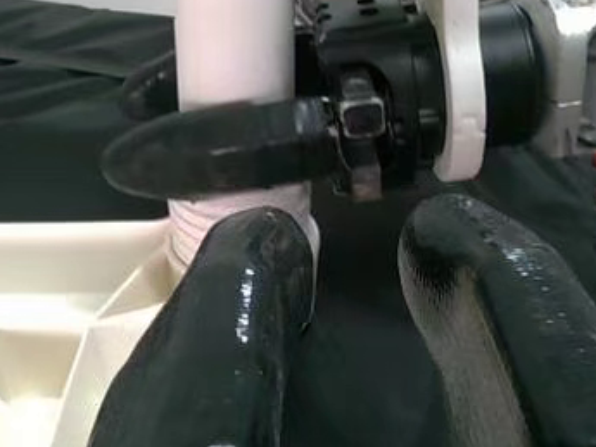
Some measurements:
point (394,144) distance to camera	8 inches
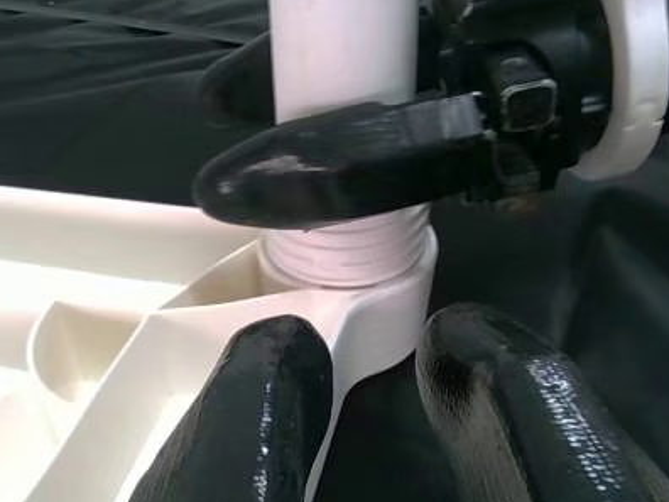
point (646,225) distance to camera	11 inches
